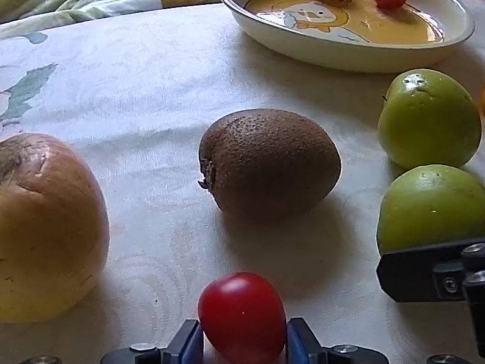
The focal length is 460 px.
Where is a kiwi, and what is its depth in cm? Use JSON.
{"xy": [268, 164], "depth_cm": 17.7}
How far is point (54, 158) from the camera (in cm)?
14.4
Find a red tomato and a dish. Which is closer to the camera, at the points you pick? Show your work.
Red tomato: at (241, 319), depth ~ 13.9 cm
Dish: at (327, 44), depth ~ 24.8 cm
Comparison: 13.9 < 24.8
Answer: red tomato
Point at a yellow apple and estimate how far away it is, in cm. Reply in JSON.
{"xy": [21, 228], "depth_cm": 12.9}
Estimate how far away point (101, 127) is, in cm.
24.4
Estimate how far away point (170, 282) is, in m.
0.180
